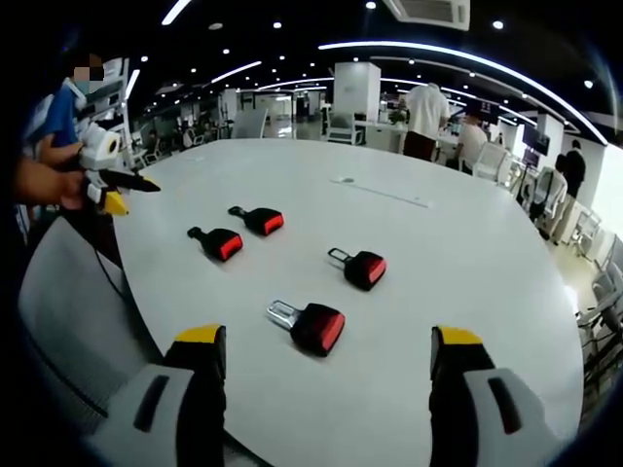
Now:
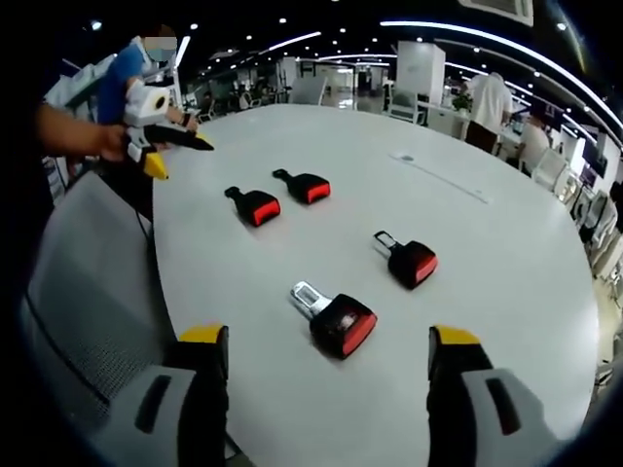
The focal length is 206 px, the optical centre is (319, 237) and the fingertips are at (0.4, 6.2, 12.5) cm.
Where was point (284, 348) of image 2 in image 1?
[272, 357]
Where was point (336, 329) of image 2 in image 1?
[314, 333]
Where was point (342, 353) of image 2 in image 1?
[323, 350]
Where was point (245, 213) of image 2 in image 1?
[212, 250]
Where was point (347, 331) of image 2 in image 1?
[323, 332]
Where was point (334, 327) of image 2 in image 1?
[311, 331]
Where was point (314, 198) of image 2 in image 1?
[271, 230]
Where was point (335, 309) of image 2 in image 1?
[309, 317]
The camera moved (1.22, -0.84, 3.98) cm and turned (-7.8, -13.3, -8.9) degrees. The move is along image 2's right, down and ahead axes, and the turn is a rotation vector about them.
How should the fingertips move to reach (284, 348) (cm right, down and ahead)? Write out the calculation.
Same point in image 1: (272, 357)
Lens distortion: too large to triangulate
Depth: about 17.0 cm
Right of the camera: about -3.2 cm
Down from the camera: about 10.4 cm
From the fingertips = (right, down, depth) - fingertips = (-3.2, 10.4, 17.0) - (0.4, 6.2, 12.5) = (-3.6, 4.2, 4.5) cm
Would the fingertips close on that exact spot? no
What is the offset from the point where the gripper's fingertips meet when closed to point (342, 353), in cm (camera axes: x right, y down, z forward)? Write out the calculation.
Same point in image 1: (323, 350)
Lens distortion: significant, but it mostly cancels in the depth
Without the rotation = (323, 350) rotated by (7.8, 13.3, 8.9) degrees = (355, 321)
Parallax in y = 321 - 353 = -32 px
Pixels from centre = 321 - 237 = 84 px
Depth = (focal length * move down - pixels from centre * move ahead) / parallax = (206 * (-0.84) - 84 * 3.98) / (-32) = (-173.04 - 334.32) / (-32) = -507.36 / (-32) = 15.9 cm
Right of the camera: about 2.0 cm
Down from the camera: about 10.2 cm
From the fingertips = (right, down, depth) - fingertips = (2.0, 10.2, 15.9) - (0.4, 6.2, 12.5) = (1.6, 4.0, 3.4) cm
Would the fingertips close on that exact spot? no
